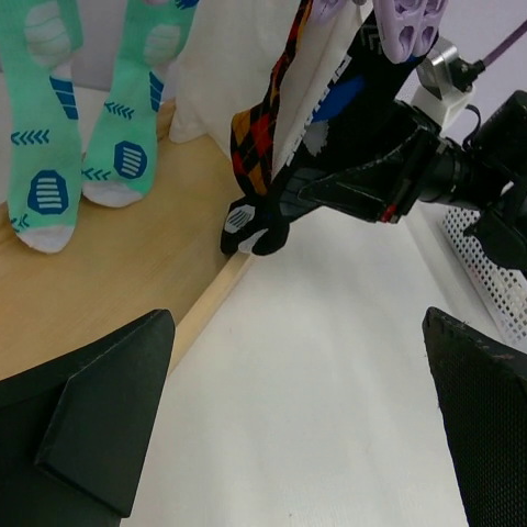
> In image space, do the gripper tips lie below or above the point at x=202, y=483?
above
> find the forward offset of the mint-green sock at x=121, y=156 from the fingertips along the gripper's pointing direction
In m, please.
0.350
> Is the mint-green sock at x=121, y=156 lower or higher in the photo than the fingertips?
higher
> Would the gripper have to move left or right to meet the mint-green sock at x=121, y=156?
left
